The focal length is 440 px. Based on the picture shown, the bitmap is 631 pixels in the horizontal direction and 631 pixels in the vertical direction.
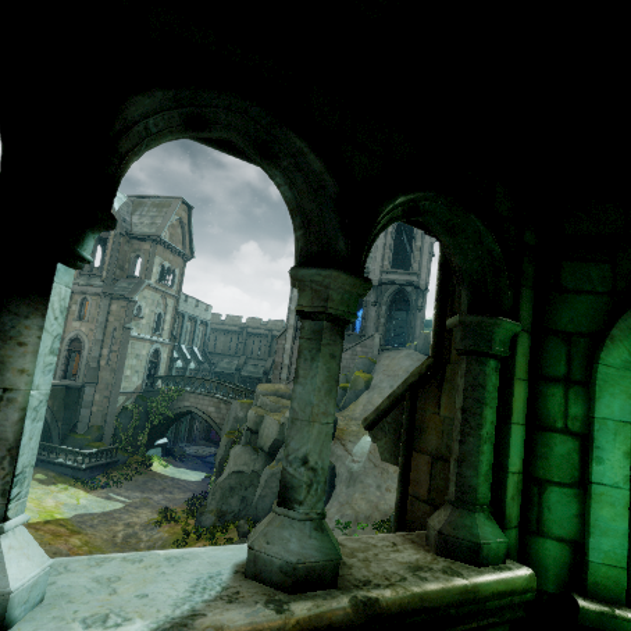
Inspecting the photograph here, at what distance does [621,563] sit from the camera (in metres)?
2.94

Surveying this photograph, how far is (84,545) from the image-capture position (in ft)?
64.3

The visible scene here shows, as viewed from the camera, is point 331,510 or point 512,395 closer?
point 512,395

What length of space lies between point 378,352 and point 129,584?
109ft

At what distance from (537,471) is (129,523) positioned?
85.0ft

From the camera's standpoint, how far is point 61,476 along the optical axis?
28.3 metres

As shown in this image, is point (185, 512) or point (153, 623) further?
point (185, 512)

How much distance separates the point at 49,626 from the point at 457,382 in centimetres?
261

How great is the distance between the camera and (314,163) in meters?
2.22

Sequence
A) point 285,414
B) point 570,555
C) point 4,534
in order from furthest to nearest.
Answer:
point 285,414 > point 570,555 > point 4,534

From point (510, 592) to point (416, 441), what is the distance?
3.69 feet

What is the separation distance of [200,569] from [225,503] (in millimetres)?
24240

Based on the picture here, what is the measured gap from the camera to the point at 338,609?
199 centimetres

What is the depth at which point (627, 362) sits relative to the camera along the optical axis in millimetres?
3122

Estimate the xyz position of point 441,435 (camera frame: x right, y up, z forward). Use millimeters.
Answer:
(918, -889, 3367)

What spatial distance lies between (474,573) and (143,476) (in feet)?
112

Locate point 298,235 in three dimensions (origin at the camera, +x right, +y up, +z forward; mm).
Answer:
(-98, 423, 2351)

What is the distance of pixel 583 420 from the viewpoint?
3.13 metres

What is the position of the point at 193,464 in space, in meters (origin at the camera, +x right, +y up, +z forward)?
(-11.53, -14.06, 41.14)

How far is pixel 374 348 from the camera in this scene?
34558mm

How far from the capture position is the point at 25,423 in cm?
153

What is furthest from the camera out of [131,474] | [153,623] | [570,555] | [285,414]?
[131,474]
